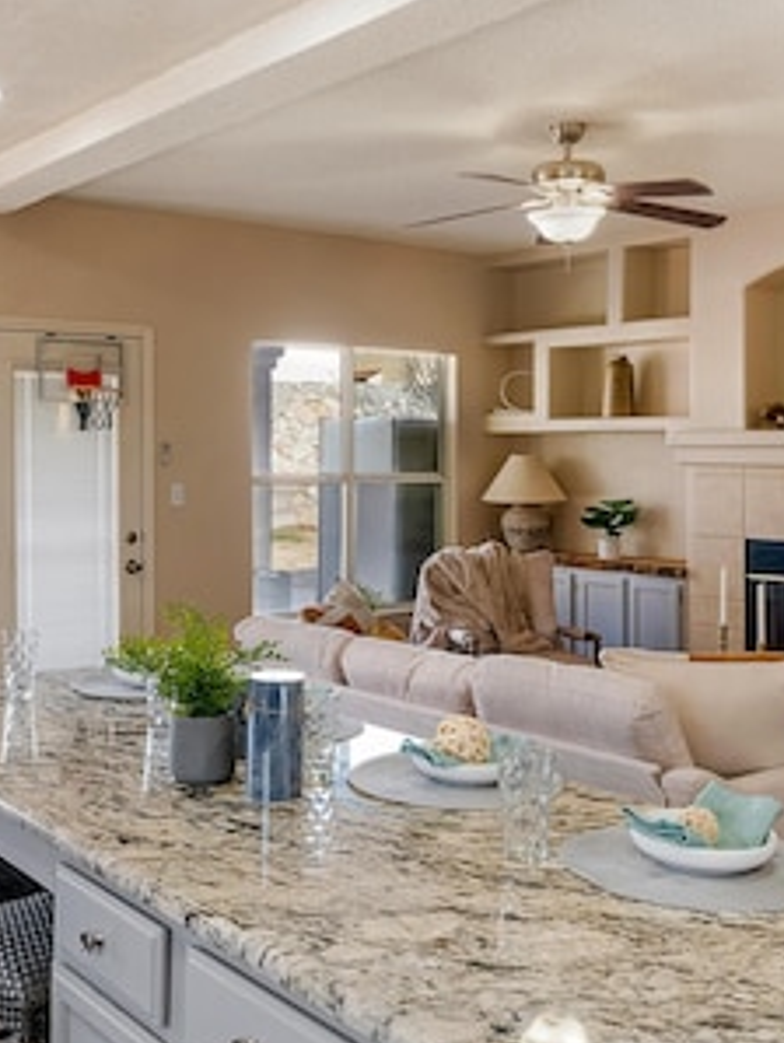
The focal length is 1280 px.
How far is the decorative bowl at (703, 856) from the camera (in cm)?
178.8
